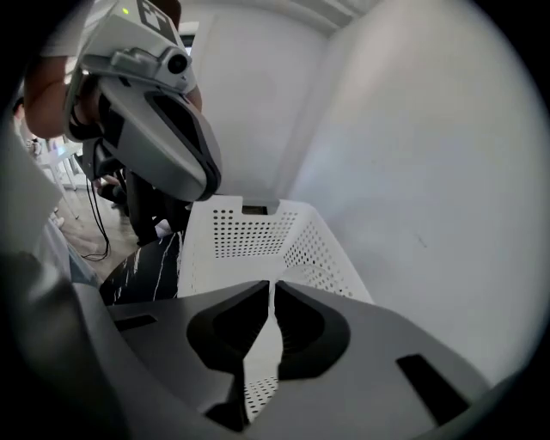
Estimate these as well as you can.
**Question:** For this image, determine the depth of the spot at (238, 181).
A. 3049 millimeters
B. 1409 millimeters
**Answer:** B

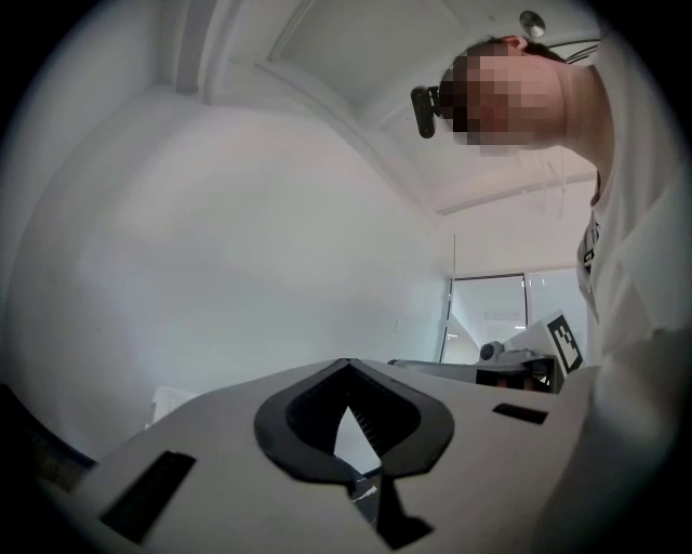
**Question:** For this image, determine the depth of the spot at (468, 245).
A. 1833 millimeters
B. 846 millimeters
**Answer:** A

